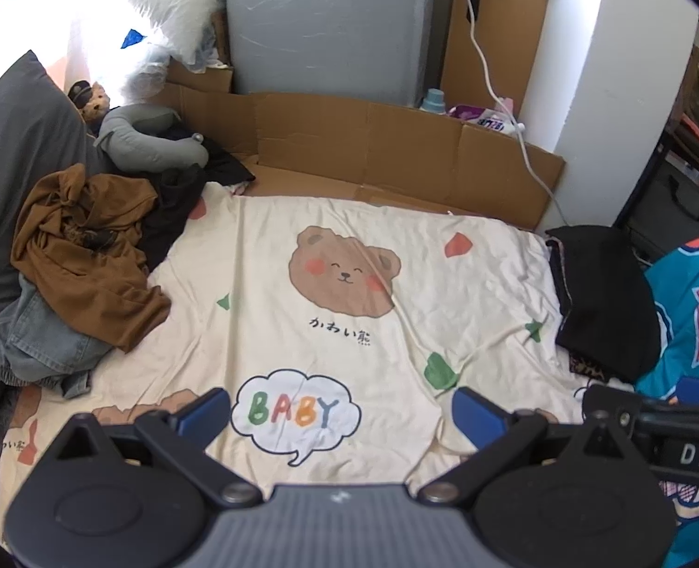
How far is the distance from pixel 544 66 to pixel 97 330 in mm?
1123

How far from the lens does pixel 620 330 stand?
474 millimetres

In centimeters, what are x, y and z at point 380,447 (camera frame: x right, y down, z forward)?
(4.3, 22.0, 42.2)

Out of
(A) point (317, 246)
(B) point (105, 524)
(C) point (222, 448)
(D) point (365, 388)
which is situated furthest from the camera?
(A) point (317, 246)

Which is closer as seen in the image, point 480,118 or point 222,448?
point 222,448

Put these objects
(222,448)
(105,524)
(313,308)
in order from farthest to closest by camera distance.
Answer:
(313,308) > (222,448) > (105,524)

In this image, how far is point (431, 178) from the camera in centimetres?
75.4

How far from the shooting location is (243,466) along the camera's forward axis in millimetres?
396

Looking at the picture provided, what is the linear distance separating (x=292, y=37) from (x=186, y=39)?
24.9 cm

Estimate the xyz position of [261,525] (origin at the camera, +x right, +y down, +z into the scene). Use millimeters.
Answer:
(-15, 41, 46)

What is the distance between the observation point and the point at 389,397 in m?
0.47

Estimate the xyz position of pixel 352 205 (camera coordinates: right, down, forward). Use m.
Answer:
(0.008, -0.176, 0.748)

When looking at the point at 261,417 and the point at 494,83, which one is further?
the point at 494,83

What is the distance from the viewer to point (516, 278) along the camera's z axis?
627 mm

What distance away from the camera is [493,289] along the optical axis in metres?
0.61

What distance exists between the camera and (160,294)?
1.780 ft

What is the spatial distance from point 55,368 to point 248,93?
748 mm

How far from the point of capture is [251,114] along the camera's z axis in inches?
30.49

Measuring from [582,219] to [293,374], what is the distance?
2.405 ft

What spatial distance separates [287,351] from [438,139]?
538mm

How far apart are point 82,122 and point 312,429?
812mm

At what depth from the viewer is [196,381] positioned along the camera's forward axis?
467 mm

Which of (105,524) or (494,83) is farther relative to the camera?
(494,83)
